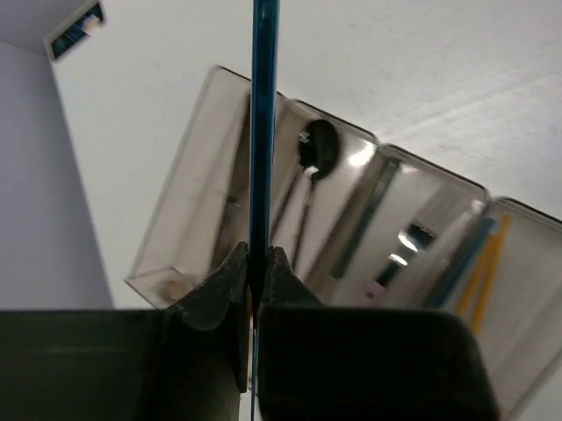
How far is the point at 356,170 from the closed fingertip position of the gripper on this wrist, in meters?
0.182

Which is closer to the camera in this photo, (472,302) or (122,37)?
(472,302)

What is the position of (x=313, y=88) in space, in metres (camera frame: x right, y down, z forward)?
(0.036, -0.116, 0.318)

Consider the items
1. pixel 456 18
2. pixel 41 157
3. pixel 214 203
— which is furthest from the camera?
pixel 41 157

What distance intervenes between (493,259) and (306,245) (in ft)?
0.501

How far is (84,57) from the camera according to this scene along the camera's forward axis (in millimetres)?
444

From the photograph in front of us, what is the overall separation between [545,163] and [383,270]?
0.470 ft

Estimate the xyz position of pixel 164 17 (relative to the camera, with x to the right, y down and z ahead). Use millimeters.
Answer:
(-124, -223, 386)

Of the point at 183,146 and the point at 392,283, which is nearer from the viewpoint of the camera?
the point at 392,283

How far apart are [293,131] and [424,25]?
0.137 m

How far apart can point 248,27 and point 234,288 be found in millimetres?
324

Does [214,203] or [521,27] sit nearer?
[521,27]

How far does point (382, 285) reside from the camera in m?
0.299

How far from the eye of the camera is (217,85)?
1.187 ft

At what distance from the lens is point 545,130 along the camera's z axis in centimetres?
24.7

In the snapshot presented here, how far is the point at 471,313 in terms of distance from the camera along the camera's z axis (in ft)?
0.888

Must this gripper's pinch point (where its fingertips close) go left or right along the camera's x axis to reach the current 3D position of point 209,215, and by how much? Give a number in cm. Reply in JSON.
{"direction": "left", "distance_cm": 6.5}

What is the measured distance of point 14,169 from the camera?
1.392 ft

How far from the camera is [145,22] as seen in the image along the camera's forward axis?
39.9cm

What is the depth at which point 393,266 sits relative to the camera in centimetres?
29.4

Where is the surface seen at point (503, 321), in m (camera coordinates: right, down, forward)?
(0.177, 0.083, 0.262)

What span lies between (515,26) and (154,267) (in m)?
0.409

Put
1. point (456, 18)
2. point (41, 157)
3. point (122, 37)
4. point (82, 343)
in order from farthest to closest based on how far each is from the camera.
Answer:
point (41, 157) > point (122, 37) > point (456, 18) > point (82, 343)

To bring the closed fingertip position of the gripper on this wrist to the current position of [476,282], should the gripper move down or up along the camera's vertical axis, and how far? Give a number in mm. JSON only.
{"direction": "down", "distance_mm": 38}

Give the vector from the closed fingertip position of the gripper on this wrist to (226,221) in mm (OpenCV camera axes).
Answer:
(-44, -9, 213)

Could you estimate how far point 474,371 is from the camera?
1.22 inches

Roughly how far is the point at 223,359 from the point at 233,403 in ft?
0.071
